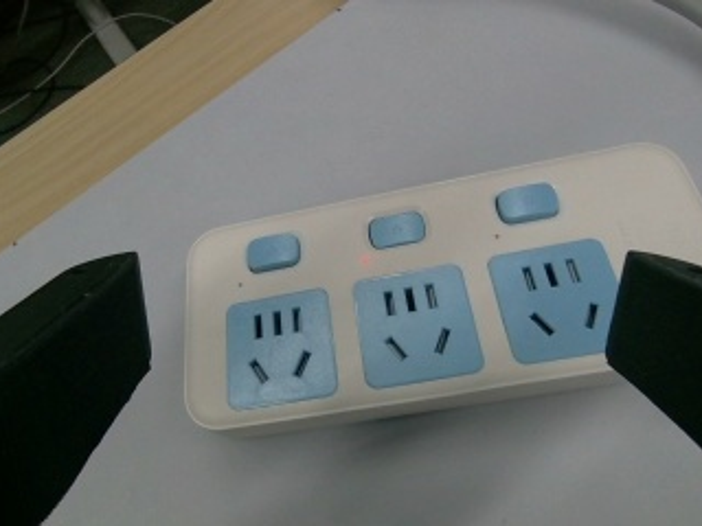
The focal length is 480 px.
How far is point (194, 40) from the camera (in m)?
0.30
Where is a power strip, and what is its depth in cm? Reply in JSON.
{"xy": [415, 301], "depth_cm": 14.6}
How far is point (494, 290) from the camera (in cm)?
14.3
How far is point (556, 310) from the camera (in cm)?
13.7
